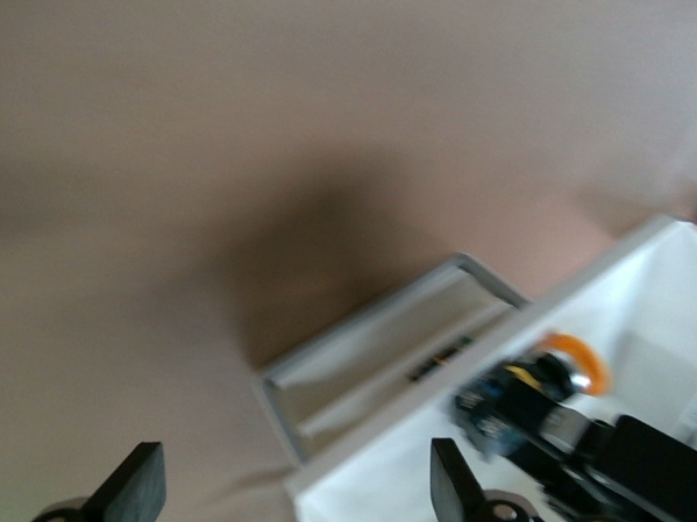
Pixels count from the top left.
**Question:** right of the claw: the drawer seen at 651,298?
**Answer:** yes

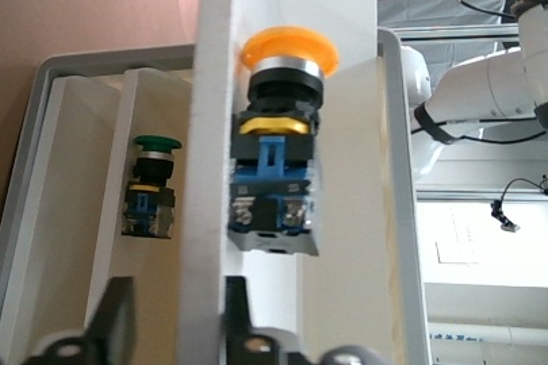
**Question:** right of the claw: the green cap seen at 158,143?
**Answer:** no

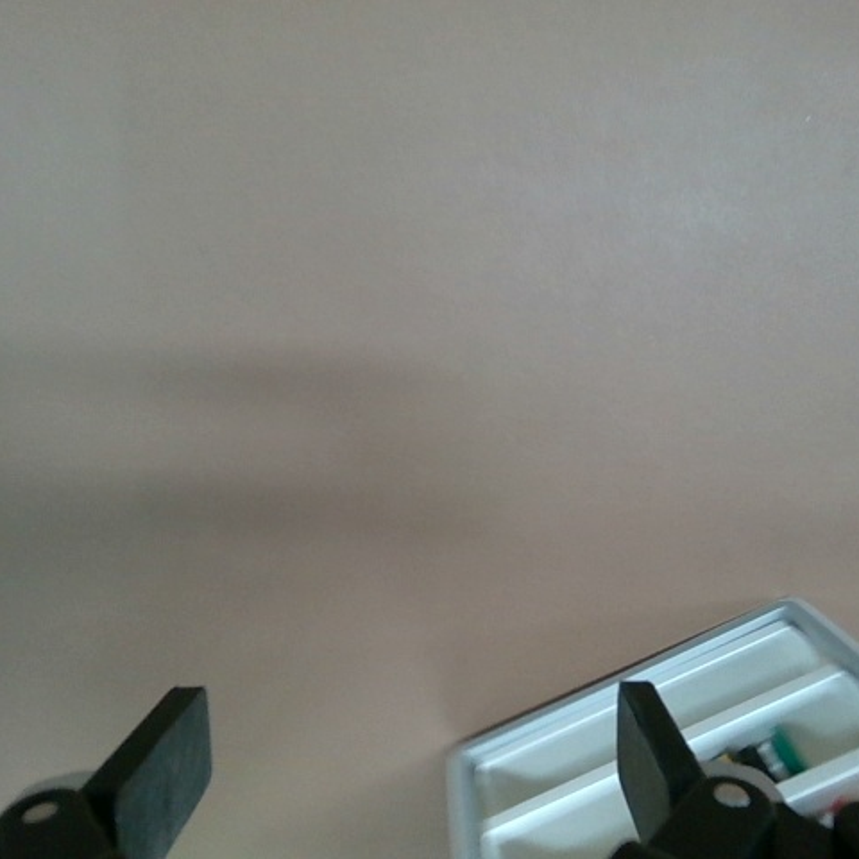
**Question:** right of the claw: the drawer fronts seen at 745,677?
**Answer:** yes

